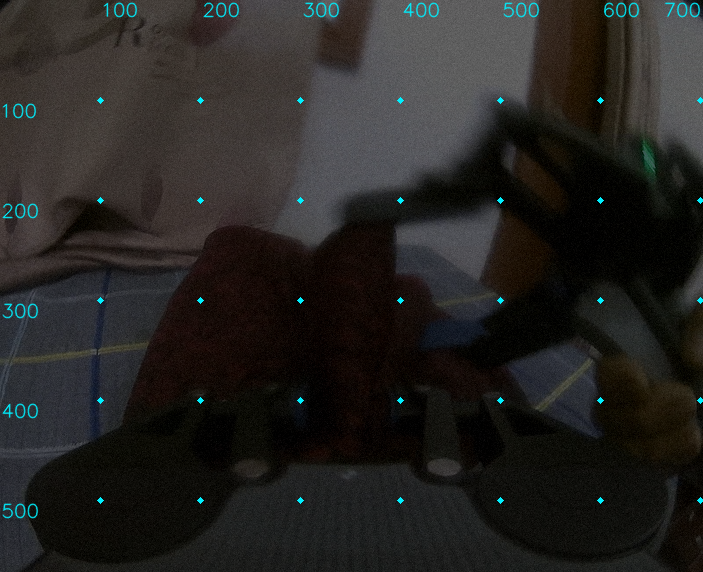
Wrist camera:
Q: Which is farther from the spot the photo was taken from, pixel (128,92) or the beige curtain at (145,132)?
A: beige curtain at (145,132)
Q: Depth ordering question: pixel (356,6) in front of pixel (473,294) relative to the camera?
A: Yes
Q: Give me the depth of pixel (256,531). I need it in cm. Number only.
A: 4.2
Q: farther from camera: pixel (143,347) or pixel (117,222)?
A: pixel (117,222)
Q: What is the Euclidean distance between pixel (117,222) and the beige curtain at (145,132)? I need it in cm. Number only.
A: 12.8
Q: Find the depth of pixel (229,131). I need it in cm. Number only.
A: 40.7
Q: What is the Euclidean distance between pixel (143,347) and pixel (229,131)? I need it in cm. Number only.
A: 31.3
